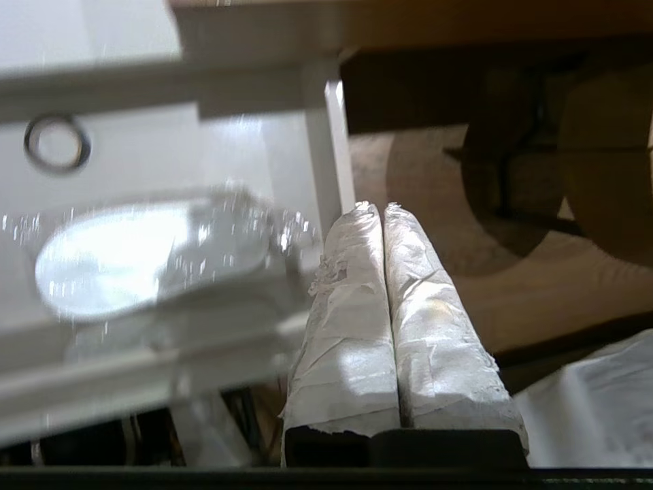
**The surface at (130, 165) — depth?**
The depth is 536 millimetres.

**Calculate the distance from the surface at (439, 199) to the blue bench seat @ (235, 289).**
This photo doesn't show any blue bench seat.

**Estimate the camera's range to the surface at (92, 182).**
It's 529 millimetres away.

